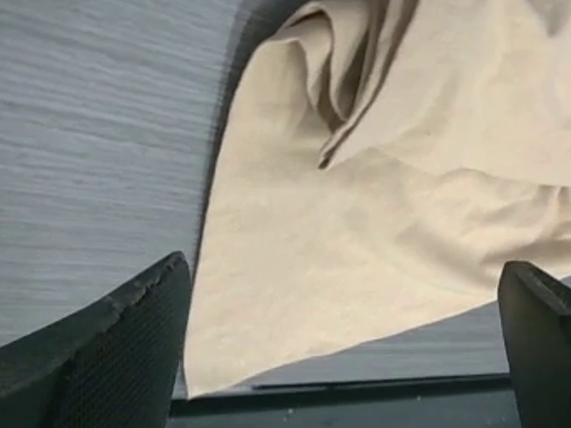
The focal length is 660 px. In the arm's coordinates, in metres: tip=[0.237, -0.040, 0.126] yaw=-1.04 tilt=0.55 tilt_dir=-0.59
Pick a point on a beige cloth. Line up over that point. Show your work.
Beige cloth: pixel (453, 124)
Going straight down, the gripper lands at: (191, 52)
Error right in the image ≈ 0.106 m
Error up in the image ≈ -0.053 m
Image right, in the arm's axes = (cos(yaw), sin(yaw)) = (cos(-1.04), sin(-1.04)) = (0.506, -0.862)
Image up, in the arm's axes = (-sin(yaw), cos(yaw)) = (0.862, 0.506)
Move = error right · image right + error up · image up = 0.106 · (0.506, -0.862) + (-0.053) · (0.862, 0.506) = (0.008, -0.118) m
Target = tip + move = (0.237, -0.040) + (0.008, -0.118) = (0.245, -0.158) m
Length of the move = √(0.008² + (-0.118)²) = 0.118 m
Lined up before the move (within 0.02 m)? 0.118 ≥ 0.02, so no
